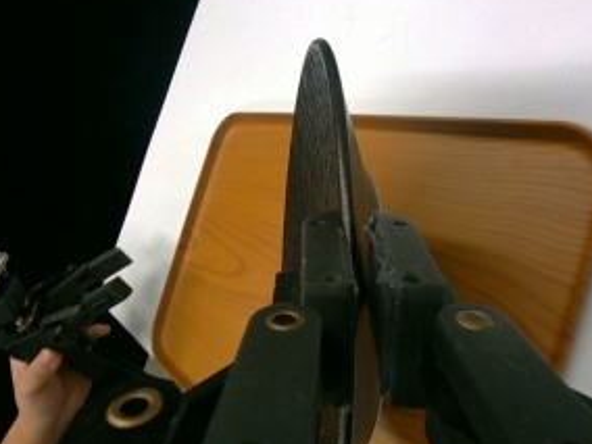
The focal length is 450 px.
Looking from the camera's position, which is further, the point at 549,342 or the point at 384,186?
the point at 384,186

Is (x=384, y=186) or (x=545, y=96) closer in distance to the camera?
(x=545, y=96)

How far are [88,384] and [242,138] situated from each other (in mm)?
308

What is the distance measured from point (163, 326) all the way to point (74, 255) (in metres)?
0.495

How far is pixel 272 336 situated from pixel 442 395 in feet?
0.094

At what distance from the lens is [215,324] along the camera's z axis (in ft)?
1.401

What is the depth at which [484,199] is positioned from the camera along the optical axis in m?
0.258

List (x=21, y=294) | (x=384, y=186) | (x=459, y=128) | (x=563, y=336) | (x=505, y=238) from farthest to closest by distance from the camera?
1. (x=21, y=294)
2. (x=384, y=186)
3. (x=459, y=128)
4. (x=505, y=238)
5. (x=563, y=336)

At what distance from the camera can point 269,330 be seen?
0.226ft

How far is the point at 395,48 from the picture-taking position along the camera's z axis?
0.342 metres

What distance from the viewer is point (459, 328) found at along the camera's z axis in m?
0.069

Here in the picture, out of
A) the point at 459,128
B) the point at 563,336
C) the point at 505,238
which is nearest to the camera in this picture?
the point at 563,336

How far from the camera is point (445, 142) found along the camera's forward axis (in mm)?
286

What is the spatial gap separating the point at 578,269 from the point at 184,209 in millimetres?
409

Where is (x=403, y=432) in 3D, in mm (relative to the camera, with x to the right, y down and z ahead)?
(63, 123, 262)

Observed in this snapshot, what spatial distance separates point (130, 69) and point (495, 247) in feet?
2.578

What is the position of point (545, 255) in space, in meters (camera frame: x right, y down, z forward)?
(0.128, 0.017, 0.227)

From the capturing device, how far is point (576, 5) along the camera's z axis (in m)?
0.247

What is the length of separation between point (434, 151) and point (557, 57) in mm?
86

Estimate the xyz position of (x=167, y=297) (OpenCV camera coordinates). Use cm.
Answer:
(-13.7, 8.1, 49.4)

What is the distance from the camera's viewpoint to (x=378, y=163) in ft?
1.059

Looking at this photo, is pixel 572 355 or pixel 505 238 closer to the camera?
pixel 572 355

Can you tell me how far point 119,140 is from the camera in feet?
2.875
